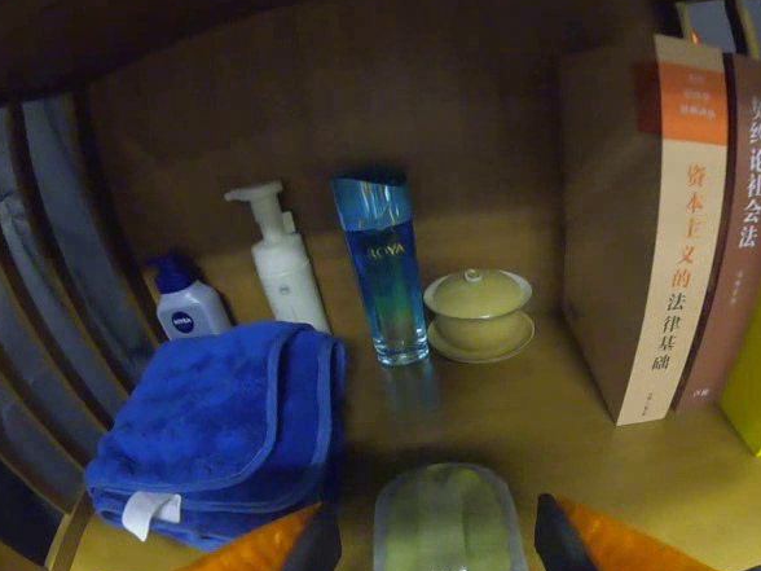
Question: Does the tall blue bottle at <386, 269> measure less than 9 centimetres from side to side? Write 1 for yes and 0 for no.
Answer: 1

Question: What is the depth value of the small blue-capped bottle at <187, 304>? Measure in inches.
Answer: About 13.0 inches from the camera.

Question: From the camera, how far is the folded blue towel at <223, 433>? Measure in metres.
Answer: I'd say 0.217 metres.

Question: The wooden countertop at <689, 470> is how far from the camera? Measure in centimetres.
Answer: Roughly 22.7 centimetres.

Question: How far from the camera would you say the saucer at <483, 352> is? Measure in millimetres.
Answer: It's roughly 339 millimetres from the lens.

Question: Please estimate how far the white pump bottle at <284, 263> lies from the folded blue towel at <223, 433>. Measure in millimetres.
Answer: Looks like 168 millimetres.

